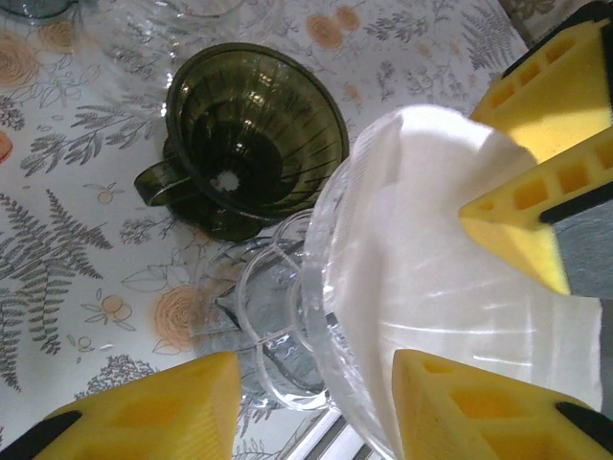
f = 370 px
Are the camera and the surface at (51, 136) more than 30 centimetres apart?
No
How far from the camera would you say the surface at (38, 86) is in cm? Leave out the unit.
23.2
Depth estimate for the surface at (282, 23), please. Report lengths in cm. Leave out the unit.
33.9
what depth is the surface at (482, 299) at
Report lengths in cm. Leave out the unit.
14.5
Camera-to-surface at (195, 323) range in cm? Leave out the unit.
23.9
